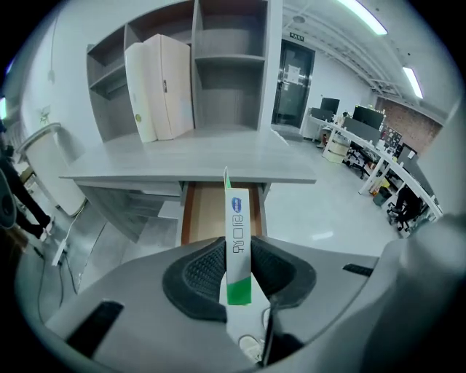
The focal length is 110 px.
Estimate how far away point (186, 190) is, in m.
0.256
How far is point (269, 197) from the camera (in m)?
1.170
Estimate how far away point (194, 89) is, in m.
0.323
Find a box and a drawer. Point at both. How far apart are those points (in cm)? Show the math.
Box: pixel (237, 198), depth ≈ 11.2 cm
Drawer: pixel (202, 221), depth ≈ 28.3 cm
Difference in the image plane ≈ 12.1 cm
Depth difference = 28.3 − 11.2 = 17.1 cm
Total distance = √(difference in the image plane² + depth difference²) = √(12.1² + 17.1²) = 20.9 cm
